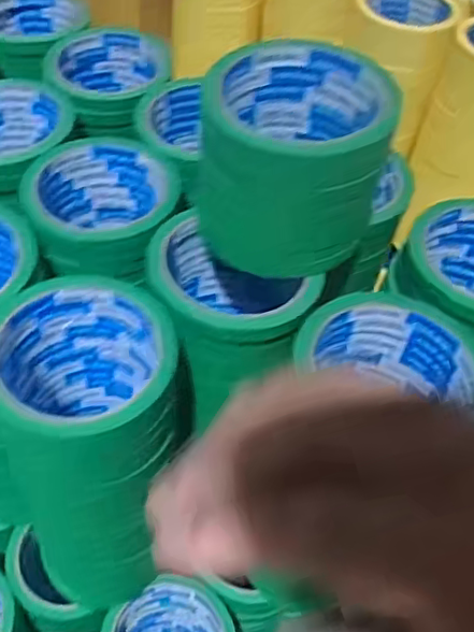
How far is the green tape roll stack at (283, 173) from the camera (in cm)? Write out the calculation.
Edges: (292, 38), (292, 277)
Physical size ~ 12.4 cm
Size in pixels = 277 - 38 = 239 px
Focal length ~ 660 px
Distance = focal length * physical size / size in pixels = 660 * 12.4 / 239 = 34.2 cm
